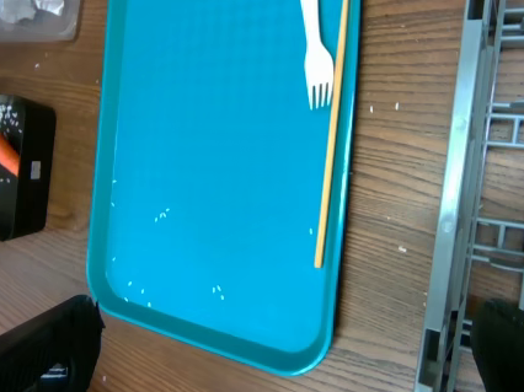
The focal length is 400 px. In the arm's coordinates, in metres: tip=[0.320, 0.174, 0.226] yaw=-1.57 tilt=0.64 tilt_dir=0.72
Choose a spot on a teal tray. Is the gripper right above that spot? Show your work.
Teal tray: pixel (203, 273)
Spot straight below the gripper: (422, 229)
Offset right in the picture ≈ -0.207 m
Offset up in the picture ≈ -0.053 m
Picture right, in the arm's axes = (cos(yaw), sin(yaw)) = (cos(-1.57), sin(-1.57)) = (0.001, -1.000)
Picture up, in the arm's axes = (-sin(yaw), cos(yaw)) = (1.000, 0.001)
Move = offset right × picture right + offset up × picture up = -0.207 × (0.001, -1.000) + (-0.053) × (1.000, 0.001) = (-0.053, 0.207) m
Target = tip + move = (0.320, 0.174) + (-0.053, 0.207) = (0.267, 0.381) m
Length of the move = √((-0.053)² + 0.207²) = 0.214 m
Lined up (within 0.02 m)? 0.214 ≥ 0.02, so no
